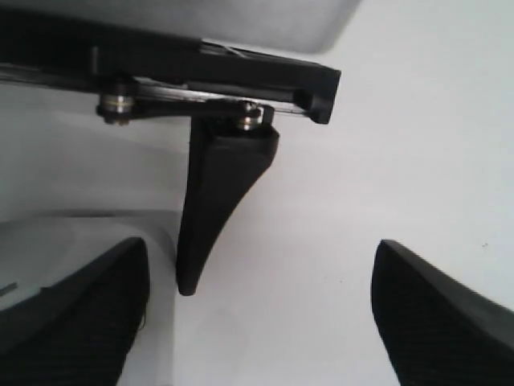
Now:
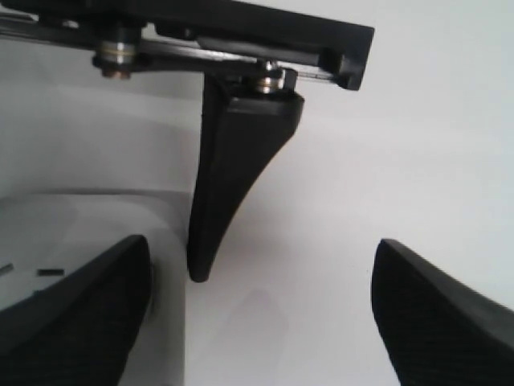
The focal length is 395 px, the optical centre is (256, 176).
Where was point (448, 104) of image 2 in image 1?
[416, 128]
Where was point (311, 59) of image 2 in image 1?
[286, 96]
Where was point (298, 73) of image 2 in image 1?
[275, 109]
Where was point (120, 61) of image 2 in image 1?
[119, 111]
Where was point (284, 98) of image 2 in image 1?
[262, 135]
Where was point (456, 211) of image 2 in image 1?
[422, 226]
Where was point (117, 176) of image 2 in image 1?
[111, 197]
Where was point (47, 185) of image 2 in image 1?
[46, 206]
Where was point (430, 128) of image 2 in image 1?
[399, 150]
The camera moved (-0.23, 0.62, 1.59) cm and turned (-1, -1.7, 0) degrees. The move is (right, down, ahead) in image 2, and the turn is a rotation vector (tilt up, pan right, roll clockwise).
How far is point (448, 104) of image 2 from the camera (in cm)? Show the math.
Match in image 1: (416, 128)
Lens distortion: small
Corrected for the turn = (416, 128) rotated by (1, 1.7, 0) degrees = (430, 120)
Disparity in x = 430 - 448 = -18 px
Pixels from centre = 430 - 256 = 174 px
Depth = (focal length * move right - pixels from centre * move ahead) / disparity = (395 * (-0.23) - 174 * 1.59) / (-18) = (-90.85 - 276.66) / (-18) = -367.51 / (-18) = 20.4 cm
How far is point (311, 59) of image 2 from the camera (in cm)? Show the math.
Match in image 1: (286, 96)
Lens distortion: small
Corrected for the turn = (286, 96) rotated by (1, 1.7, 0) degrees = (298, 89)
Disparity in y = 89 - 59 = 30 px
Pixels from centre = 89 - 176 = -87 px
Depth = (focal length * move down - pixels from centre * move ahead) / disparity = (395 * 0.62 - (-87) * 1.59) / 30 = (244.9 - (-138.33)) / 30 = 383.23 / 30 = 12.8 cm
